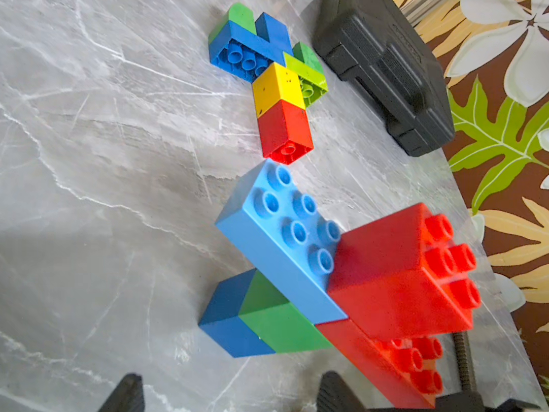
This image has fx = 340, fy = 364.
Which side edge, left or right, would the black case at 370,45 leave the frame through if it took the shortest horizontal path out? Answer in JSON. Answer: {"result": "right"}
Suppose I mirror this picture across its horizontal axis. Would the black case at 370,45 then appear on the right or left? Answer in JSON. Answer: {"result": "right"}
